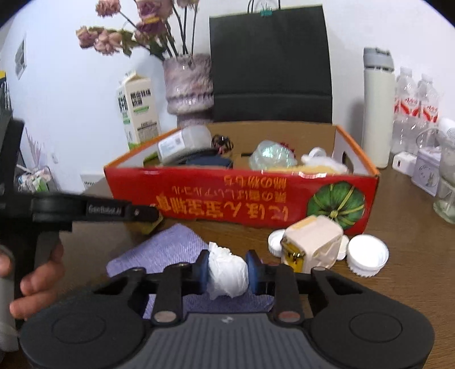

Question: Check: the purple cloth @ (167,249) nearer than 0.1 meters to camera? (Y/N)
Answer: N

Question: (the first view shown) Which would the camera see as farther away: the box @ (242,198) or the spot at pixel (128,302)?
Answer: The box @ (242,198)

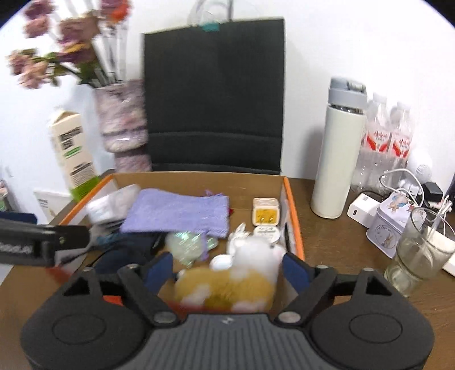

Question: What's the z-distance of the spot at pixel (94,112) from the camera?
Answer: 0.485 meters

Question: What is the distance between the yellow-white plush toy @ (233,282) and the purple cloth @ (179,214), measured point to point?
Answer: 0.125 meters

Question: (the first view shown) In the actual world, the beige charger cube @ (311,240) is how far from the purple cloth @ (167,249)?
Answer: 0.129 meters

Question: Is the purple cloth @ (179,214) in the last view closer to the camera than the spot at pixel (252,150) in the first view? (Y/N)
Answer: Y

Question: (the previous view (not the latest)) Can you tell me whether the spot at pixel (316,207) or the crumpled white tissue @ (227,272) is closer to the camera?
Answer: The crumpled white tissue @ (227,272)

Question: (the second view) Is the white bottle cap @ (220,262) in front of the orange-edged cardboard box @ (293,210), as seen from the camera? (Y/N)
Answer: Y

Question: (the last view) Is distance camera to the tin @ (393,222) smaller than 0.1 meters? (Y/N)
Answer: N

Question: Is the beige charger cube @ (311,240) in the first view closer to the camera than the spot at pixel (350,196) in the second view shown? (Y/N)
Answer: Y

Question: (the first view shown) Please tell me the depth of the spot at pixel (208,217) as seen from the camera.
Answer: 0.234 meters

